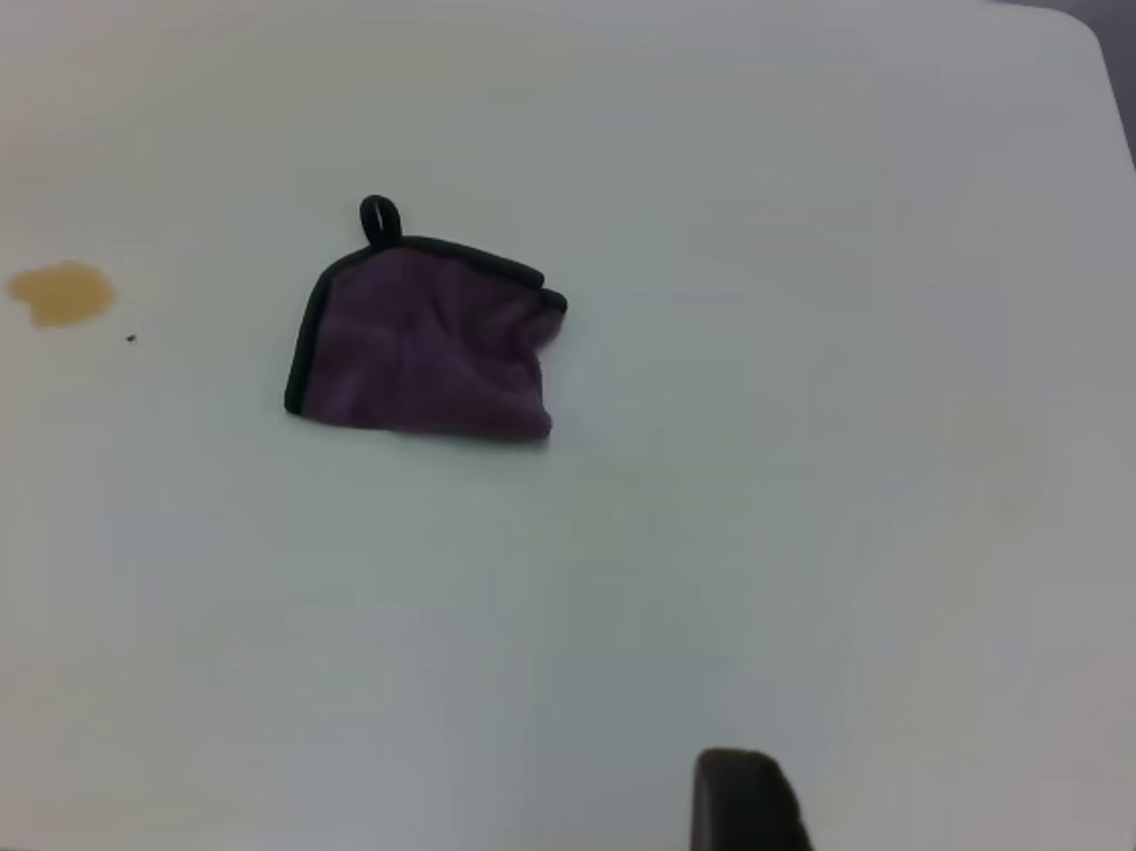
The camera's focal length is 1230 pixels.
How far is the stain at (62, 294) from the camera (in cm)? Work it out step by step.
Real span ≈ 4.0 cm
Edges: (26, 303), (111, 284)
Apparent span = √((111 - 26)² + (303 - 284)²) = 87 px
Distance = focal length · real span / apparent span = 1230 · 4.0 / 87 = 56.6 cm
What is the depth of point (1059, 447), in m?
0.577
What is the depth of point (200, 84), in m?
0.669
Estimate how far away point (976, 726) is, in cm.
50.4
